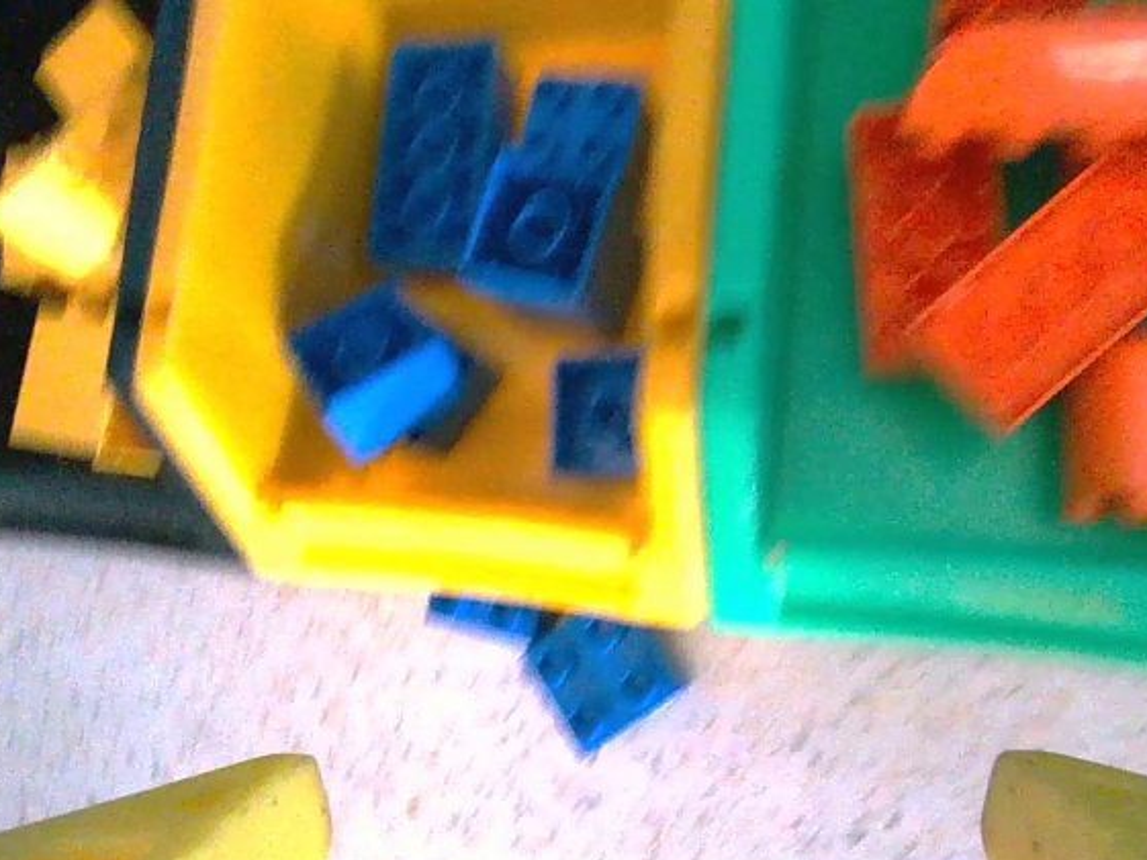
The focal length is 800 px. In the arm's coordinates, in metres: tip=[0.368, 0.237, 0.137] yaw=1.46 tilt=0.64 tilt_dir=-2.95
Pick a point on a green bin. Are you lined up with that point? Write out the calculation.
Green bin: pixel (968, 593)
Spot straight below the gripper: (753, 693)
Gap right in the image ≈ 0.049 m
Gap up in the image ≈ 0.025 m
Image right, in the arm's axes = (cos(yaw), sin(yaw)) = (cos(1.46), sin(1.46)) = (0.111, 0.994)
Image up, in the arm's axes = (-sin(yaw), cos(yaw)) = (-0.994, 0.111)
Move = gap right * image right + gap up * image up = 0.049 * (0.111, 0.994) + 0.025 * (-0.994, 0.111) = (-0.019, 0.051) m
New position = tip + move = (0.368, 0.237) + (-0.019, 0.051) = (0.349, 0.288) m
Length of the move = sqrt((-0.019)^2 + 0.051^2) = 0.054 m
Lined up (within 0.02 m)? 0.054 >= 0.02, so no
